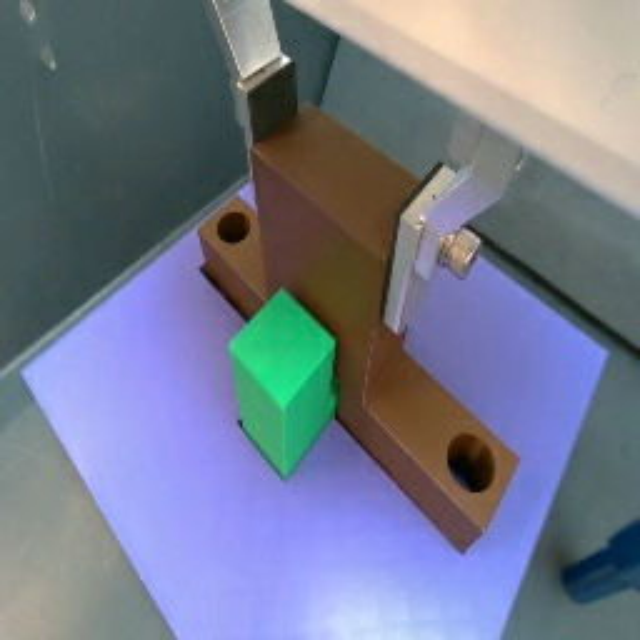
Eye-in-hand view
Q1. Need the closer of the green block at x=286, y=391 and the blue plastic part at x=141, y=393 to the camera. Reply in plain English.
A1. That would be the green block.

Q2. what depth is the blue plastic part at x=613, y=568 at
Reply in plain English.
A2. The depth is 18.2 cm.

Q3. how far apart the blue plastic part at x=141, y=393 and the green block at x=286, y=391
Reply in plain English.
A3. It comes to 9.6 cm.

